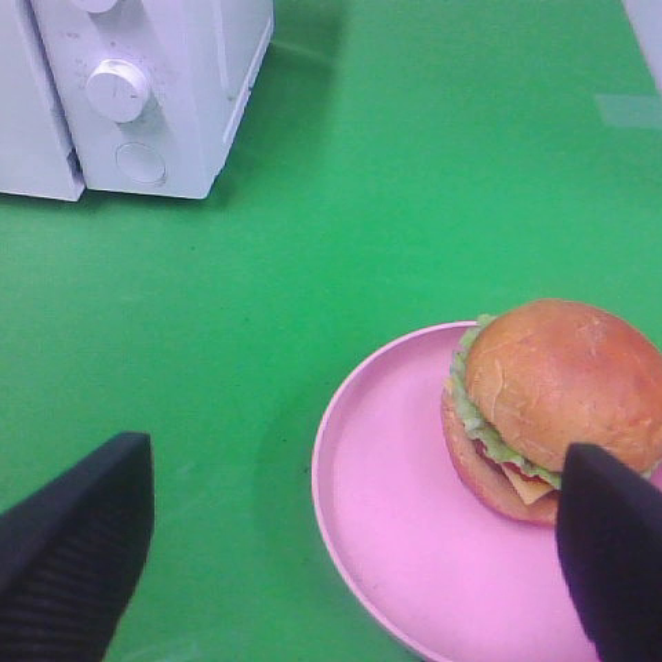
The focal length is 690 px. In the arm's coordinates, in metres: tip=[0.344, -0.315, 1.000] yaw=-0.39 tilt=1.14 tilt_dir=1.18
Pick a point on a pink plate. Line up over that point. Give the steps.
Pink plate: at (378, 538)
Going straight down, the gripper lands: below the image
Gap right in the image ≈ 0.013 m
Gap up in the image ≈ 0.104 m
Image right, in the arm's axes = (cos(yaw), sin(yaw)) = (cos(-0.39), sin(-0.39)) = (0.925, -0.380)
Image up, in the arm's axes = (-sin(yaw), cos(yaw)) = (0.380, 0.925)
Move = gap right × image right + gap up × image up = 0.013 × (0.925, -0.380) + 0.104 × (0.380, 0.925) = (0.052, 0.091) m
Target = tip + move = (0.344, -0.315) + (0.052, 0.091) = (0.396, -0.224) m
Length of the move = √(0.052² + 0.091²) = 0.105 m
Already lined up (within 0.02 m)? 0.105 ≥ 0.02, so no
